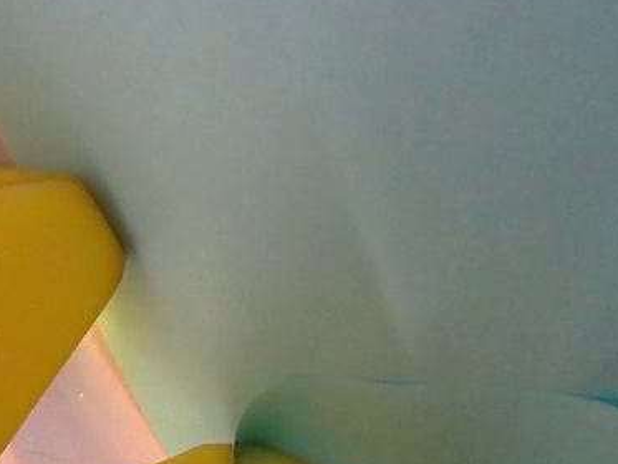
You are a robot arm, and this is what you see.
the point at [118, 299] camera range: 9.6 cm
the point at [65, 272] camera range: 7.7 cm
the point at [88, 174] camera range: 8.5 cm
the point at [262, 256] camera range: 7.0 cm
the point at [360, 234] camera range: 6.0 cm
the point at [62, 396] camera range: 13.7 cm
